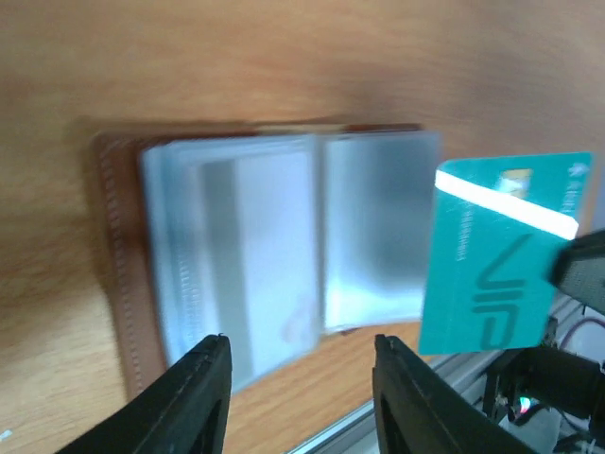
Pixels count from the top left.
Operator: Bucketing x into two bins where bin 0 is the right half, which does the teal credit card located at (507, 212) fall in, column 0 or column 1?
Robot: column 0
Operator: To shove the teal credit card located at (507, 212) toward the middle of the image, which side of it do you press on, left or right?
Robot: right
